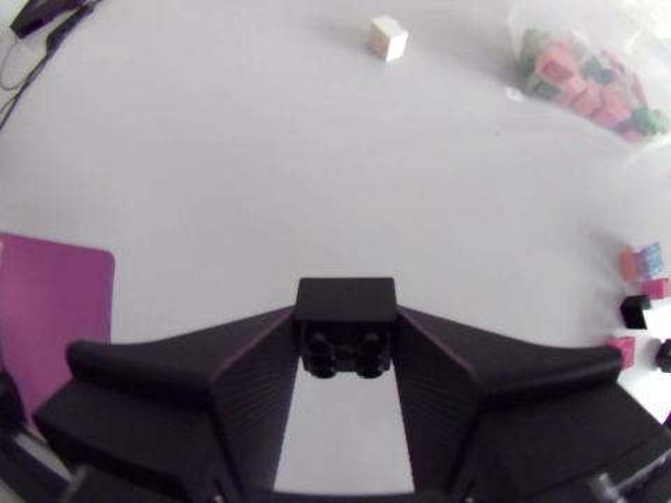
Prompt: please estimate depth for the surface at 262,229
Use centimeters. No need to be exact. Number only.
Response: 24

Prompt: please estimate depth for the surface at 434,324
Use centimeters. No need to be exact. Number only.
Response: 8

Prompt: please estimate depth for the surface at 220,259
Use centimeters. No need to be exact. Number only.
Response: 23

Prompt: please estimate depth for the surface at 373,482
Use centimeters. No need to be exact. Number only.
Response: 21

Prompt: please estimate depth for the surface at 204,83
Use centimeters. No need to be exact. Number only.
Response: 26

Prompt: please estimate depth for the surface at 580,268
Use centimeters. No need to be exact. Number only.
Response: 23

